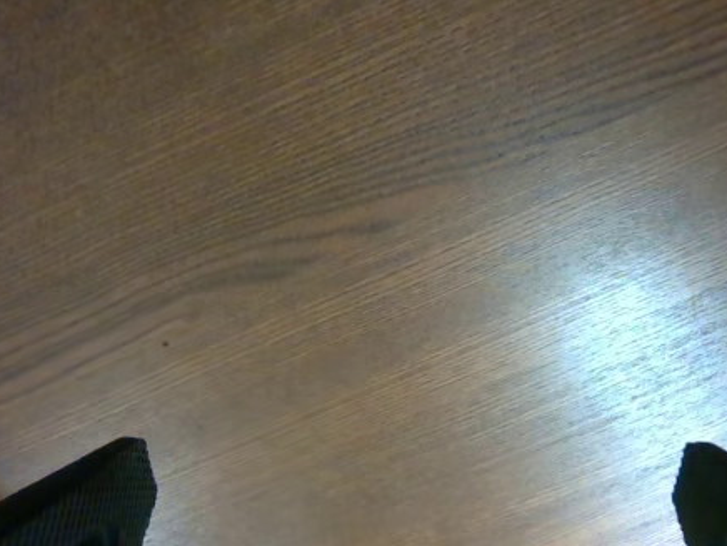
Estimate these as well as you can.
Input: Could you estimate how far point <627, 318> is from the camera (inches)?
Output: Its depth is about 10.3 inches.
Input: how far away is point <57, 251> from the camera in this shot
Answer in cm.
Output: Roughly 24.7 centimetres.
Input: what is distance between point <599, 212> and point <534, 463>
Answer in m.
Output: Estimated: 0.144 metres.
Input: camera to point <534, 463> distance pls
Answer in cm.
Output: The depth is 29.3 centimetres.
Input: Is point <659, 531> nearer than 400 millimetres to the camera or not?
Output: Yes
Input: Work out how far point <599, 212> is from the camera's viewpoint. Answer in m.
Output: Roughly 0.242 metres.
